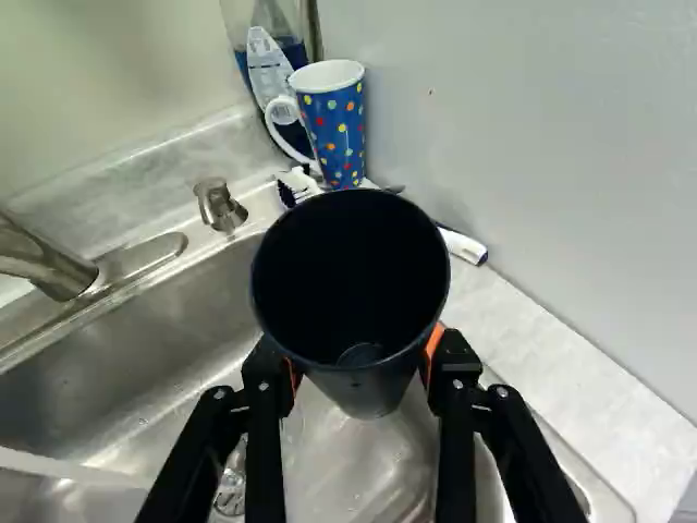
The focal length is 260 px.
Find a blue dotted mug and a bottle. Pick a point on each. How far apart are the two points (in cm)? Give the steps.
Blue dotted mug: pixel (332, 124), depth ≈ 30.9 cm
Bottle: pixel (267, 56), depth ≈ 30.6 cm
Difference across the image ≈ 11.4 cm
Depth difference = 30.9 - 30.6 = 0.3 cm
Total distance = sqrt(difference across the image^2 + depth difference^2) = sqrt(11.4^2 + 0.3^2) = 11.4 cm
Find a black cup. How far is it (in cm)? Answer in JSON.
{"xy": [354, 288], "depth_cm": 16.8}
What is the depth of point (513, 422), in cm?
10.4
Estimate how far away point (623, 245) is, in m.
0.18
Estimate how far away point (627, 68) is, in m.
0.14
